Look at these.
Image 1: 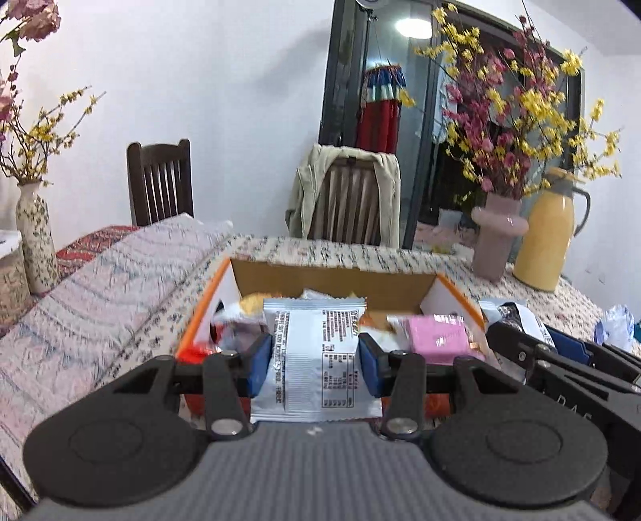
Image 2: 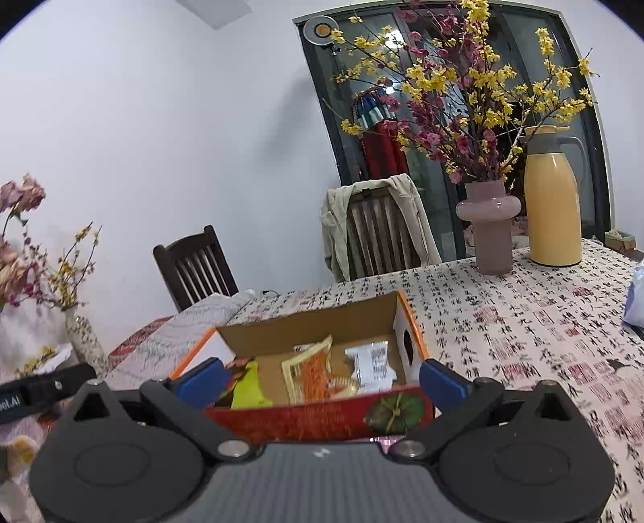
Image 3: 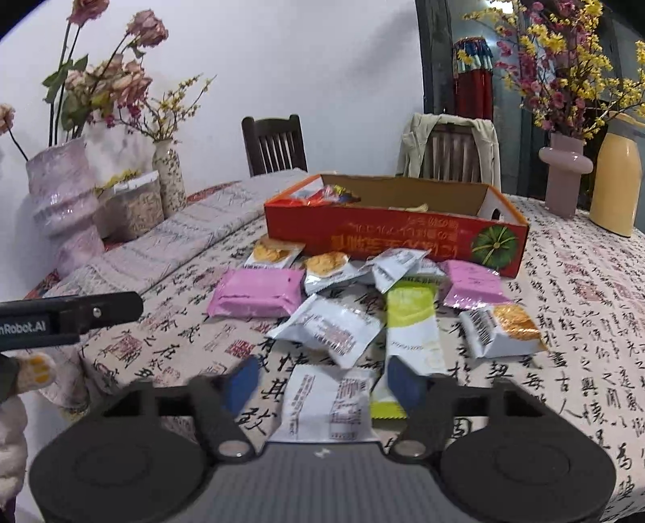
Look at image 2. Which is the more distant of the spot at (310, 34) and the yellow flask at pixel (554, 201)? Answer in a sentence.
The spot at (310, 34) is further.
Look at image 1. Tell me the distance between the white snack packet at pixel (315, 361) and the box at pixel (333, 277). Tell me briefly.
Looks like 30.1 cm.
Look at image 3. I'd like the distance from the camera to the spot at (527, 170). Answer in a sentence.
I'd estimate 162.4 cm.
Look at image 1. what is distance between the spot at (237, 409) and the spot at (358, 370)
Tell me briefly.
About 7.6 cm.
